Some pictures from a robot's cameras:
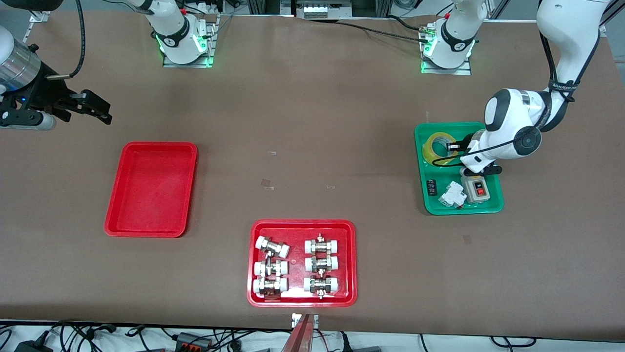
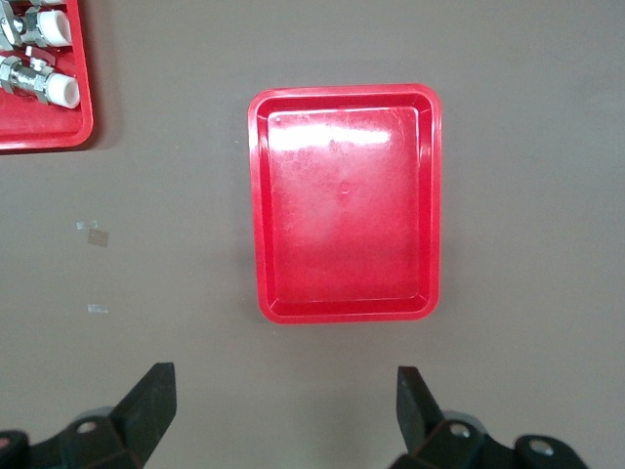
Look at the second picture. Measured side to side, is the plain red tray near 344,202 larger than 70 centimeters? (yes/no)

No

